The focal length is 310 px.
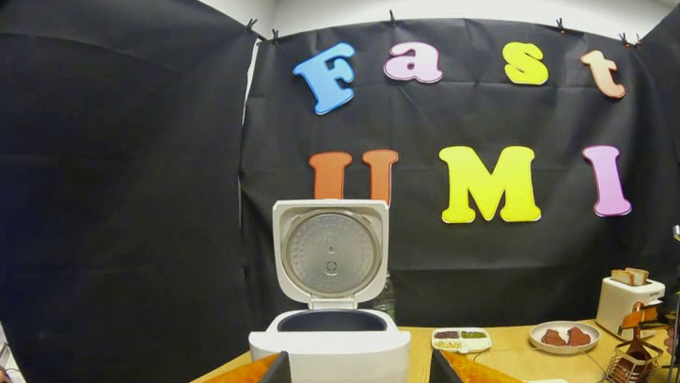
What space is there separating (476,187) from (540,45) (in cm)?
78.7

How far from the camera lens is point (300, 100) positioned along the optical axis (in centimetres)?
116.3

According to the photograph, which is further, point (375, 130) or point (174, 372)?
point (375, 130)

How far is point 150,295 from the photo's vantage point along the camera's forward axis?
713 mm

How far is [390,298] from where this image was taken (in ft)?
2.274

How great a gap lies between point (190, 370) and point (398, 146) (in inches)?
44.45

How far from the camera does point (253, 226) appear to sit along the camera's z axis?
3.533 feet

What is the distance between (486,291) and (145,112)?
1.269m

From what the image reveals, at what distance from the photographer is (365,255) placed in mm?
579

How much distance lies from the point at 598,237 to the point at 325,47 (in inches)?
53.51

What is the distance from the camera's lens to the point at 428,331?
737 millimetres

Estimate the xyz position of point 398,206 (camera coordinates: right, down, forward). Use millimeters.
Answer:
(194, 56, 989)

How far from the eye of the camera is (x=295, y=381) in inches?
11.69

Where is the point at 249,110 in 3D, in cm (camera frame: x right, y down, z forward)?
(-37.4, -38.3, 116.5)

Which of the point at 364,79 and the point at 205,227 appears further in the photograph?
the point at 364,79

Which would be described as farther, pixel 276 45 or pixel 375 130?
pixel 276 45

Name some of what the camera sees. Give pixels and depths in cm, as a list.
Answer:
- rice cooker (330, 372): 29.9 cm

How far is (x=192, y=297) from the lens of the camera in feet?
2.733
